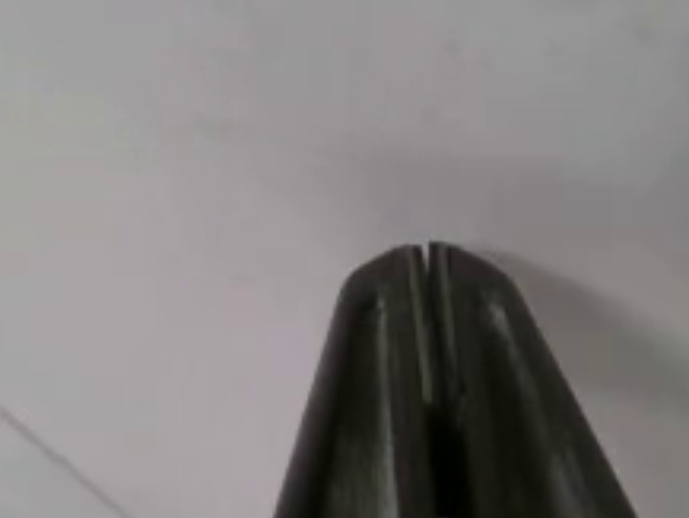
[INFO] the spot at pixel x=328, y=227 distance from viewpoint (mm): 198
[INFO] point-to-point distance the spot at pixel x=176, y=119–the spot at pixel x=328, y=227 (mm): 34
[INFO] measured depth of the spot at pixel x=150, y=214 (mm): 220
